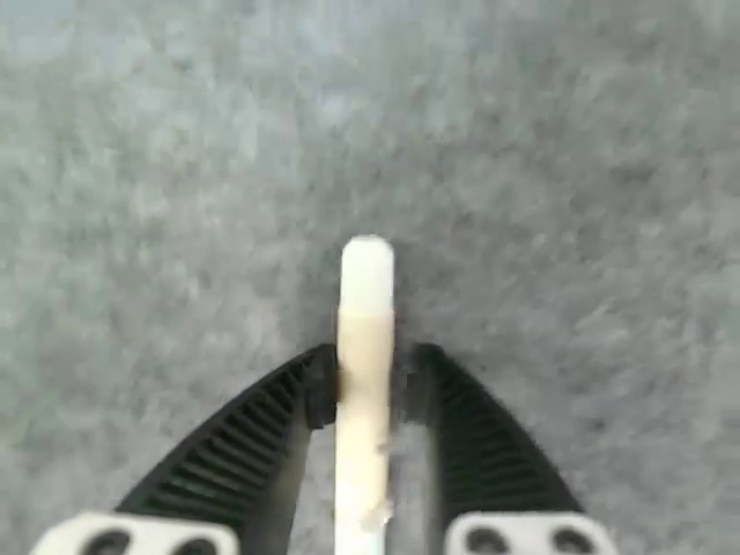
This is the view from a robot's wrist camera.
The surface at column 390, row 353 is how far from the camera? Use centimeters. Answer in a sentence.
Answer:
From the viewpoint of this photo, the surface at column 390, row 353 is 11.9 cm away.
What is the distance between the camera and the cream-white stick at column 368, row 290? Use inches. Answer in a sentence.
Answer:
The camera sees the cream-white stick at column 368, row 290 at a depth of 4.5 in.
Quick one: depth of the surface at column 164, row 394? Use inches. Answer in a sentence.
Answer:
Along the camera's viewing axis, the surface at column 164, row 394 is 5.0 in out.
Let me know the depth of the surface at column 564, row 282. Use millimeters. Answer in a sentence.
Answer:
Along the camera's viewing axis, the surface at column 564, row 282 is 119 mm out.
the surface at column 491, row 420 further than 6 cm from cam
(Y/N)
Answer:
Y.
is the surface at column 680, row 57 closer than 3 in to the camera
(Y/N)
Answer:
N.
